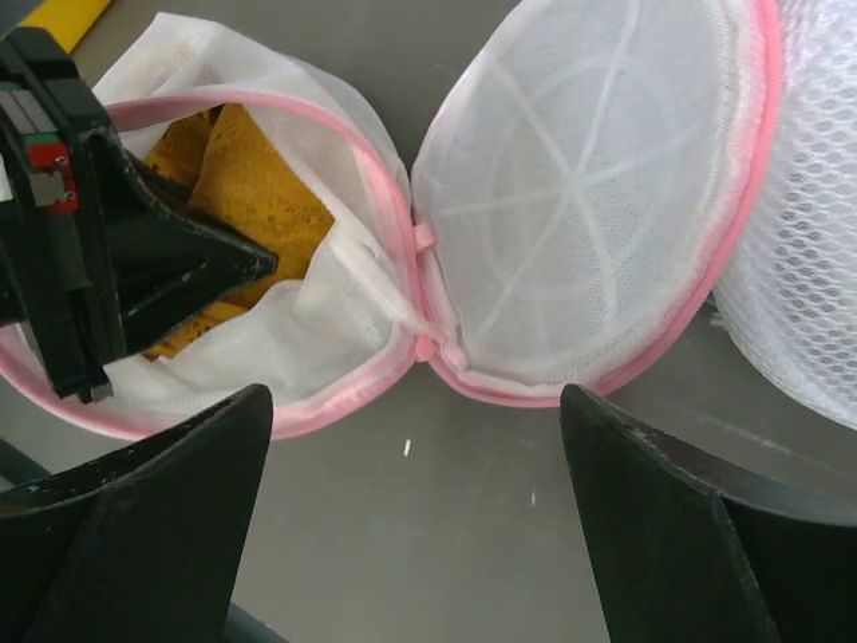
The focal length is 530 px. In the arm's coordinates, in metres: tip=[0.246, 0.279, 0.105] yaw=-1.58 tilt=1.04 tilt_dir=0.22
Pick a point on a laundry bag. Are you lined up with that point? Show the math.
Laundry bag: at (320, 334)
Where the gripper would land if lowered vertically: (468, 395)
Error right in the image: about -0.052 m
Error up in the image: about 0.023 m
Image right, in the arm's axes = (cos(yaw), sin(yaw)) = (cos(-1.58), sin(-1.58)) = (-0.009, -1.000)
Image up, in the arm's axes = (-sin(yaw), cos(yaw)) = (1.000, -0.009)
Move = error right * image right + error up * image up = -0.052 * (-0.009, -1.000) + 0.023 * (1.000, -0.009) = (0.023, 0.052) m
New position = tip + move = (0.246, 0.279) + (0.023, 0.052) = (0.269, 0.331) m
Distance to move = sqrt(0.023^2 + 0.052^2) = 0.057 m
Lined up (within 0.02 m)? 0.057 >= 0.02, so no
